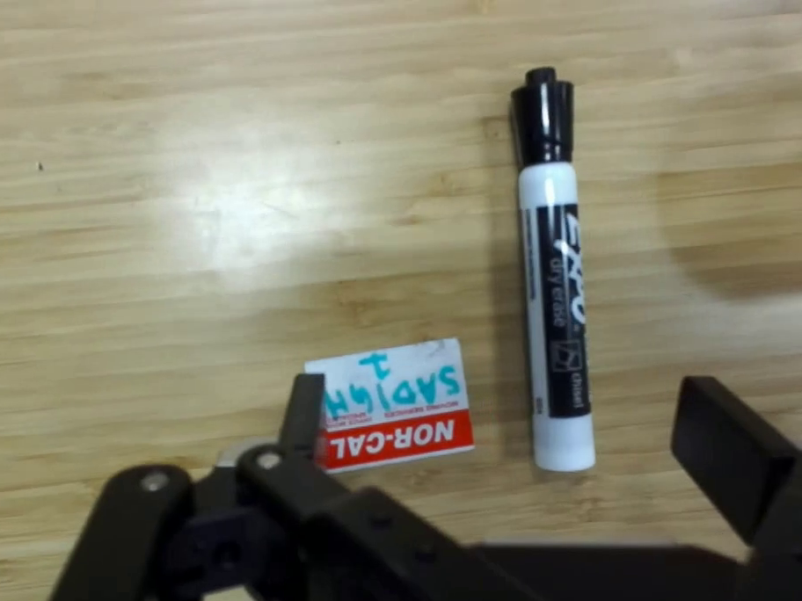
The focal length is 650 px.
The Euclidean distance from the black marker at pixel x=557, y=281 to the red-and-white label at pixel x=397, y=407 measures 63 mm.
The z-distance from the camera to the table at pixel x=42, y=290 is 197 mm.
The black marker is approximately 17 mm in width.
